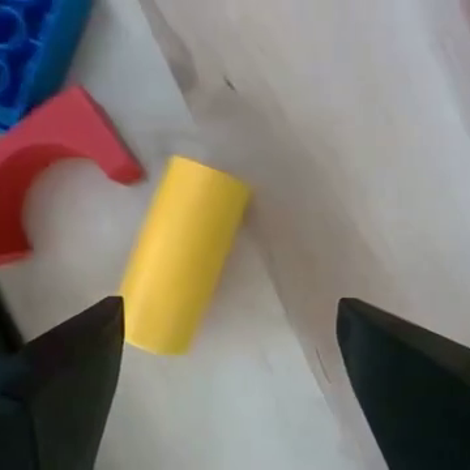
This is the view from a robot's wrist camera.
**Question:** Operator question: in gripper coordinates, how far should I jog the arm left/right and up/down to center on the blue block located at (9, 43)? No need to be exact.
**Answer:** left 7 centimeters / up 7 centimeters

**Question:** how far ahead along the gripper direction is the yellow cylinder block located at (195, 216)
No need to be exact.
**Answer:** around 3 centimeters

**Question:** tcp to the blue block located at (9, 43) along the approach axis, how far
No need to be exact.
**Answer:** around 6 centimeters

